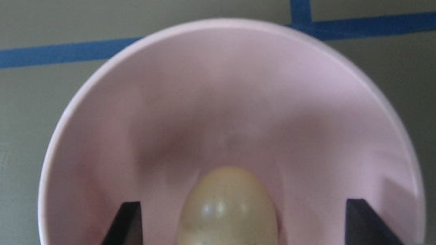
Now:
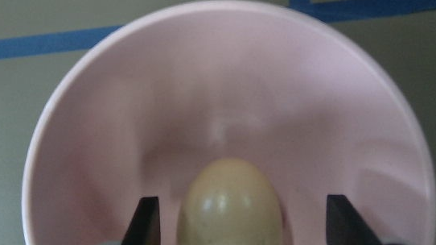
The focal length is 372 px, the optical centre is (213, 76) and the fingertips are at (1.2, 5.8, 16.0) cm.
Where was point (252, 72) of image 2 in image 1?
[256, 86]
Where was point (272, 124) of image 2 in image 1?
[273, 135]
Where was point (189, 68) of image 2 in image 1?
[196, 81]
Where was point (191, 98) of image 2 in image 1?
[194, 109]
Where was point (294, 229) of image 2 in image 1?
[290, 235]
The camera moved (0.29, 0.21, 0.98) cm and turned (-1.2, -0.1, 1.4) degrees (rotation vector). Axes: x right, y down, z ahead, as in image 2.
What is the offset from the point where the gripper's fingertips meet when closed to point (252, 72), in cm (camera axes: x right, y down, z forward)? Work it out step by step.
Match in image 1: (256, 86)
Lens distortion: small
Corrected for the turn = (256, 86) rotated by (1.2, 0.1, -1.4) degrees = (257, 77)
Disparity in x = 257 - 252 = 5 px, too small to triangulate
Depth ≈ 15.5 cm
Right of the camera = (x - centre x) · depth / focal length = (252 - 213) · 15.5 / 372 = 1.6 cm
Down from the camera = (y - centre y) · depth / focal length = (72 - 76) · 15.5 / 372 = -0.2 cm
From the fingertips = (right, down, depth) - fingertips = (1.6, -0.2, 15.5) - (1.2, 5.8, 16.0) = (0.4, -6.0, -0.5) cm
Between the fingers? no
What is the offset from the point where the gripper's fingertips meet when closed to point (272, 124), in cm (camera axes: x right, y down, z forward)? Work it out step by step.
Match in image 1: (273, 135)
Lens distortion: small
Corrected for the turn = (273, 135) rotated by (1.2, 0.1, -1.4) degrees = (275, 126)
Disparity in x = 275 - 272 = 3 px, too small to triangulate
Depth ≈ 16.8 cm
Right of the camera = (x - centre x) · depth / focal length = (272 - 213) · 16.8 / 372 = 2.7 cm
Down from the camera = (y - centre y) · depth / focal length = (124 - 76) · 16.8 / 372 = 2.2 cm
From the fingertips = (right, down, depth) - fingertips = (2.7, 2.2, 16.8) - (1.2, 5.8, 16.0) = (1.5, -3.6, 0.8) cm
Between the fingers? no
